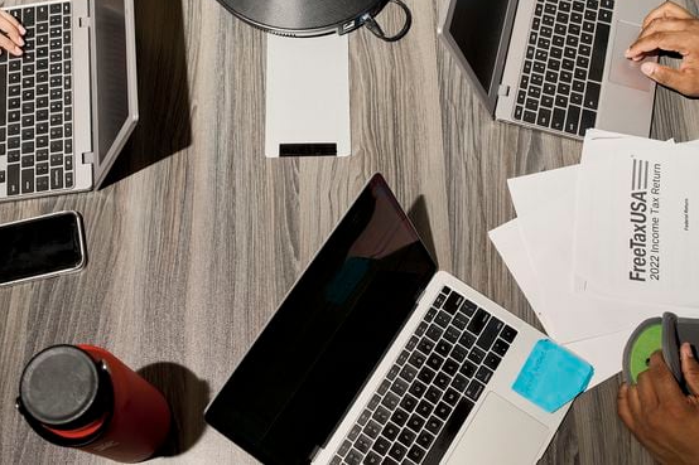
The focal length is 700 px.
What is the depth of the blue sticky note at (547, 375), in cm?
101.2
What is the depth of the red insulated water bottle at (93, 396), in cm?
71.0
